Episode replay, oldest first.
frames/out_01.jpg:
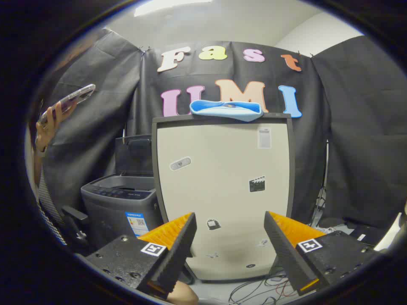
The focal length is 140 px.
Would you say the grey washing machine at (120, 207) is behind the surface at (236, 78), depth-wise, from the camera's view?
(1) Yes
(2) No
(2)
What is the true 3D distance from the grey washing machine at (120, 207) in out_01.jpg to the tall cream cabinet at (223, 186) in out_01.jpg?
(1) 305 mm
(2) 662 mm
(1)
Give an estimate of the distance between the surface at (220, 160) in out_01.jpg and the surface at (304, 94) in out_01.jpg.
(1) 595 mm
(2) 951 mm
(2)
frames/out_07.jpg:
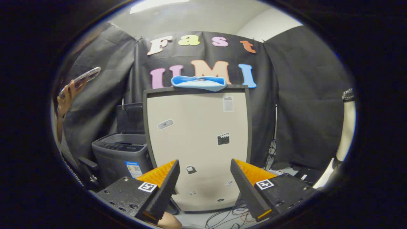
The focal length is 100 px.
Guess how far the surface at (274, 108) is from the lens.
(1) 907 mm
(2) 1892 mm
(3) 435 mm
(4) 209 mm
(1)
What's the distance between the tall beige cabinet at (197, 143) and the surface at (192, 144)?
14 mm.
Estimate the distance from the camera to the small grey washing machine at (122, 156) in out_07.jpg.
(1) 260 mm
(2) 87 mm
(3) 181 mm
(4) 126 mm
(1)
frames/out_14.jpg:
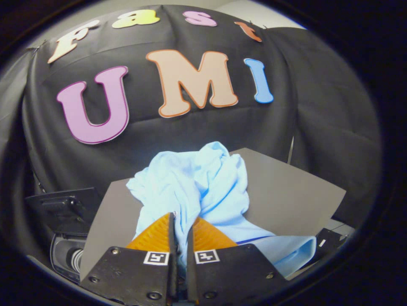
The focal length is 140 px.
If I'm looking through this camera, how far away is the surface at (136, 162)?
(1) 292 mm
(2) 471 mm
(2)
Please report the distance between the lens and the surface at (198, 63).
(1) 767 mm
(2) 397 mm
(2)
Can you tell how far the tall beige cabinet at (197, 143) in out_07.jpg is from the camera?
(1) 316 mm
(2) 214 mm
(1)
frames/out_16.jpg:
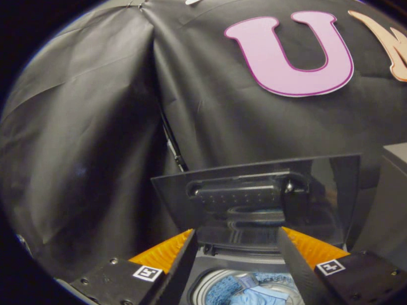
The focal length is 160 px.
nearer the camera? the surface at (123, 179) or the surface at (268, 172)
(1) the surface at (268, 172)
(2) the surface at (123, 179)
(1)
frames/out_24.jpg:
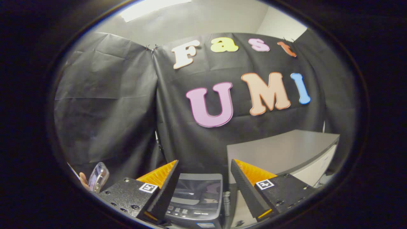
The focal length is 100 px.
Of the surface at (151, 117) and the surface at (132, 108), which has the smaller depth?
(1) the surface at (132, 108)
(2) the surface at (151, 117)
(1)
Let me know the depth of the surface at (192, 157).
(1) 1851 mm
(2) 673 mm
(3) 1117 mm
(2)
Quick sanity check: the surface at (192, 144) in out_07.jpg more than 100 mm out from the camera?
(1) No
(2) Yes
(2)
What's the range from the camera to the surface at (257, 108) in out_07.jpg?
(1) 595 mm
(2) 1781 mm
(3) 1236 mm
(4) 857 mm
(4)
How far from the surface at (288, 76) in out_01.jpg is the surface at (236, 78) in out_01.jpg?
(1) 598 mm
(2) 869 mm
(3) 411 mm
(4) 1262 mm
(3)
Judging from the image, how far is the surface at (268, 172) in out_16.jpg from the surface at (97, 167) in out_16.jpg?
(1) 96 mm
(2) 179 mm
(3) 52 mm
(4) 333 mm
(4)
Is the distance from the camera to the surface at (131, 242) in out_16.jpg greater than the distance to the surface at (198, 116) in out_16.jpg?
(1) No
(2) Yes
(1)
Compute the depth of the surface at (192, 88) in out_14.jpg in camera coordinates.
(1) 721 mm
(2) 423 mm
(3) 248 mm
(2)
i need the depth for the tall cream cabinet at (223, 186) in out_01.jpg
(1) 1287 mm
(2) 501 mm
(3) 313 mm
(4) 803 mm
(3)
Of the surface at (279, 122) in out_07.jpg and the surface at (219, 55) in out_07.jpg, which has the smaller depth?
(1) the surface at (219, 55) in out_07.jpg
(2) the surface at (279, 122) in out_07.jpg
(1)
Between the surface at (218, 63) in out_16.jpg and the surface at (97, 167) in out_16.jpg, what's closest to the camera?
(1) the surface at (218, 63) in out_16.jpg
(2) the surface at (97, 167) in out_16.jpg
(2)
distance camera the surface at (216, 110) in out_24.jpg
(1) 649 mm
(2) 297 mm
(1)
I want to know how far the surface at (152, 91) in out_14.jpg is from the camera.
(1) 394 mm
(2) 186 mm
(1)
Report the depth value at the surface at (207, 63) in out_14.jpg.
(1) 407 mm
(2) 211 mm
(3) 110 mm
(1)
